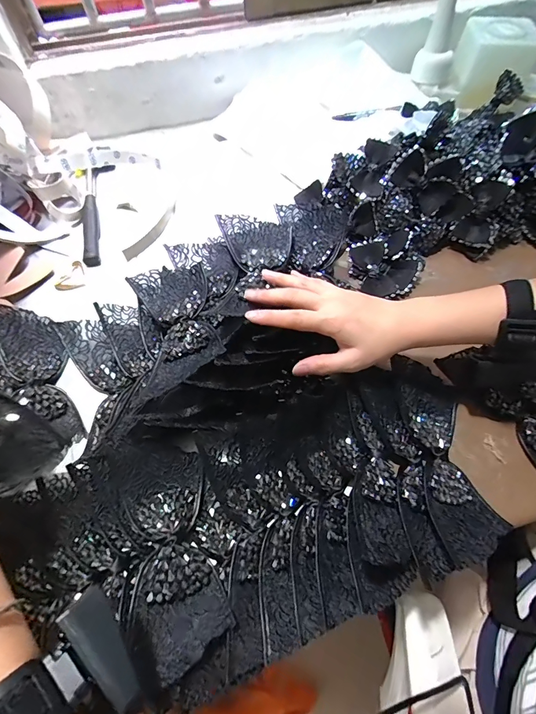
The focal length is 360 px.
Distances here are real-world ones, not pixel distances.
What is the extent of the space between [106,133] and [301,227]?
48.9 centimetres

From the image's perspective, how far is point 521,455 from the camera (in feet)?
1.276

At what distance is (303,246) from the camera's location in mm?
469

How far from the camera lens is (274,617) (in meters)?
0.313

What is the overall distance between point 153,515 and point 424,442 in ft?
0.944

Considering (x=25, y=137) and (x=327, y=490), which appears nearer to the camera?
(x=327, y=490)

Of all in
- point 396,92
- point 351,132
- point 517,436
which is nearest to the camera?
point 517,436

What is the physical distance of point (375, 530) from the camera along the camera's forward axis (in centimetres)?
32.1

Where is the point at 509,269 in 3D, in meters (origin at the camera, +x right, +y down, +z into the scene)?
(0.356, -0.129, 0.525)

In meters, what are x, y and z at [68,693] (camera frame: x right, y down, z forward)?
(-0.116, 0.196, 0.207)

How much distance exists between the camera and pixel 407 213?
0.510m

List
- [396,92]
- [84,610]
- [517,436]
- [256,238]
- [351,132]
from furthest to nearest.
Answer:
[396,92]
[351,132]
[256,238]
[517,436]
[84,610]

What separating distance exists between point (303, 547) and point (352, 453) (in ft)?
0.343

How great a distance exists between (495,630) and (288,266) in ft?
1.616

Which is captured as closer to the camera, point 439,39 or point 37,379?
point 37,379

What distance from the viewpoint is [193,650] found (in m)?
0.286

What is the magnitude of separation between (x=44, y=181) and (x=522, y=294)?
690 millimetres

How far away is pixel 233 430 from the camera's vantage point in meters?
0.364

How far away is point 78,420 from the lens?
417mm

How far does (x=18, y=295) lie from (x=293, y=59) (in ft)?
2.093

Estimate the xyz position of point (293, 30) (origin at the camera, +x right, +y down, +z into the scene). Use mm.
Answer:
(46, -588, 640)

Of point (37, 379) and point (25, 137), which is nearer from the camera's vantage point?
point (37, 379)

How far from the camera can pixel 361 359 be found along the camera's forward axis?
0.358 m
